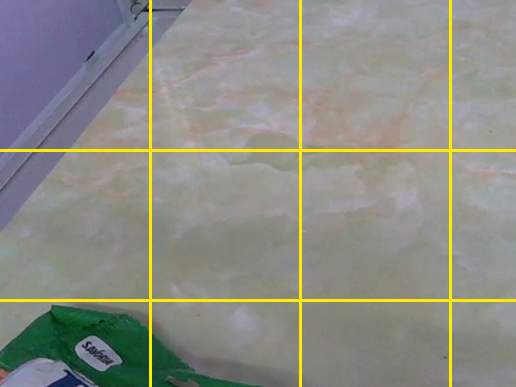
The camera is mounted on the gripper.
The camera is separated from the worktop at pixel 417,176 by 23.1 cm.
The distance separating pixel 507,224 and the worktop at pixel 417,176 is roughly 4.4 cm.
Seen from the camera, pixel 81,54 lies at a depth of 43.1 cm.
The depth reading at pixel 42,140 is 34.2 cm.
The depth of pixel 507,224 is 20.3 cm.
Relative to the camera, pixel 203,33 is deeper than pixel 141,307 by 16.0 cm.
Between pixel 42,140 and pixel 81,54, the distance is 11.8 cm.
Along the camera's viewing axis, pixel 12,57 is 36.8 cm out.
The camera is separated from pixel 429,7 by 34.2 cm.
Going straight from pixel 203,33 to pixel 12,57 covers 13.4 cm.
